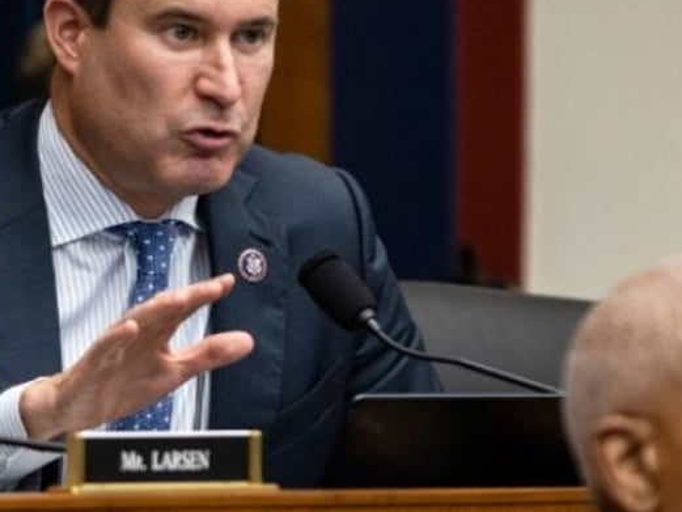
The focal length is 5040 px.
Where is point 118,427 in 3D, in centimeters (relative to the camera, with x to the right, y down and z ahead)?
(-26, 20, 590)

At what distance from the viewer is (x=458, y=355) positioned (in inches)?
274

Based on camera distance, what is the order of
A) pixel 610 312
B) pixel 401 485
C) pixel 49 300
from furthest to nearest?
pixel 49 300
pixel 401 485
pixel 610 312

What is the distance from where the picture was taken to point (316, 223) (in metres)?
6.40

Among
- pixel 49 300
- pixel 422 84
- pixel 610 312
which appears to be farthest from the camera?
pixel 422 84

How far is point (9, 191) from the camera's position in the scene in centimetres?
605

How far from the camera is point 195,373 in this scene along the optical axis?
201 inches

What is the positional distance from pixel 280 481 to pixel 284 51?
3.59m

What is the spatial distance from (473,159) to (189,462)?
5425 millimetres

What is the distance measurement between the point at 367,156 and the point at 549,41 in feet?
1.88

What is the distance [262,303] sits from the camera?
243 inches

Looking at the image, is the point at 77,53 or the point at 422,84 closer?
the point at 77,53

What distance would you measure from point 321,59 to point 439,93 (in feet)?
0.87

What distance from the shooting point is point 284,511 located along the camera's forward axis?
14.2 feet

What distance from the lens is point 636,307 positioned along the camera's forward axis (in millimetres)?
3102

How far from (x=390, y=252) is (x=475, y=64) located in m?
0.54

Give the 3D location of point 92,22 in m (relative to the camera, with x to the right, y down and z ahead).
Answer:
(-0.30, -0.28, 6.11)

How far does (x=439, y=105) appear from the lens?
9681 millimetres

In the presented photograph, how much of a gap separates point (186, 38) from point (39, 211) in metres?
0.27

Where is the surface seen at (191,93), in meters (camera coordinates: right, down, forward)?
(-0.18, -0.19, 5.92)

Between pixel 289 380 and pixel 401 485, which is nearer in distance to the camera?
pixel 401 485

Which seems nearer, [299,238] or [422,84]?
[299,238]

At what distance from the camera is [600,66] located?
9.99 m
